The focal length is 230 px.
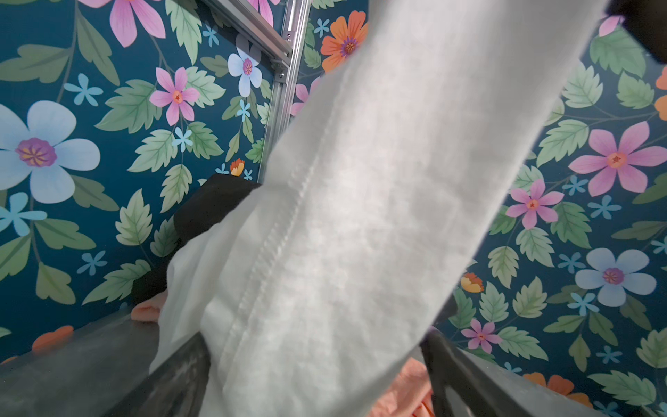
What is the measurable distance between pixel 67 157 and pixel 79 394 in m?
0.209

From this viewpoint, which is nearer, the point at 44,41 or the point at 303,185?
the point at 303,185

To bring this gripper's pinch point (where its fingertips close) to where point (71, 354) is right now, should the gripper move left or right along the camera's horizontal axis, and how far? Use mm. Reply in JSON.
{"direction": "left", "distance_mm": 248}

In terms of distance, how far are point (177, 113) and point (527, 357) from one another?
0.688 metres

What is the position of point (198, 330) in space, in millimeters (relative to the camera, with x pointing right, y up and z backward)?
(-44, -40, -84)

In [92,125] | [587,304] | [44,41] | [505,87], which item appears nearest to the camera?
[505,87]

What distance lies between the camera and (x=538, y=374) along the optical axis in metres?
0.415

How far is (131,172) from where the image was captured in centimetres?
29.2

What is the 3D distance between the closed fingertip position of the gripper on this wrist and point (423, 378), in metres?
0.216

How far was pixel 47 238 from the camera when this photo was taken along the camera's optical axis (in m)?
0.236

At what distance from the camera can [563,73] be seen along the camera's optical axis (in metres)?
0.051

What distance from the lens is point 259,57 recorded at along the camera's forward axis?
428mm

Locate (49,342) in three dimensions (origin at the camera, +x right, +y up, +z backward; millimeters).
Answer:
(-296, -134, -254)

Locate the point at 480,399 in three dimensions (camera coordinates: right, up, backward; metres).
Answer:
(0.044, -0.048, -0.064)

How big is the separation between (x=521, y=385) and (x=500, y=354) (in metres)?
0.093

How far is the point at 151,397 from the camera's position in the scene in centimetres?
6.2

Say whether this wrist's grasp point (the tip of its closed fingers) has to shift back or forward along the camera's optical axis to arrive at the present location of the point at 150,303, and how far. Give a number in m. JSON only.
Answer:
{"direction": "forward", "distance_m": 0.194}

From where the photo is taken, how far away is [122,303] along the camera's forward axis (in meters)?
0.323

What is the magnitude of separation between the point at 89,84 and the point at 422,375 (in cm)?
44.5

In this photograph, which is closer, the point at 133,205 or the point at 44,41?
the point at 44,41

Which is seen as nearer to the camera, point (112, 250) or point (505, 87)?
point (505, 87)

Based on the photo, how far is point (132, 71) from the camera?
10.40 inches

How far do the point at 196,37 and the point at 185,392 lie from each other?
38.6 centimetres

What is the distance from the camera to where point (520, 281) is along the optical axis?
411mm

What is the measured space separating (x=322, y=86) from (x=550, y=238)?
0.508m

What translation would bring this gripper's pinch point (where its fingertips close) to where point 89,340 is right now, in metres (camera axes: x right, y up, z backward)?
(-0.247, -0.079, -0.156)

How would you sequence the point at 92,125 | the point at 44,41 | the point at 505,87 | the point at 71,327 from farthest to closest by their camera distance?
the point at 71,327, the point at 92,125, the point at 44,41, the point at 505,87
